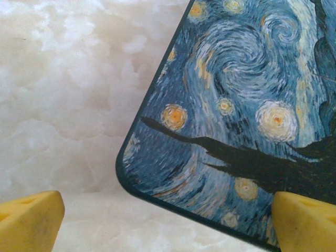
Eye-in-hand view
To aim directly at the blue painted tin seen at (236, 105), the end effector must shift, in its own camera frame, up.
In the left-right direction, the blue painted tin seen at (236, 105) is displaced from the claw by 3.6 cm to the right.
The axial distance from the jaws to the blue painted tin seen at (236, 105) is 3.1 cm.
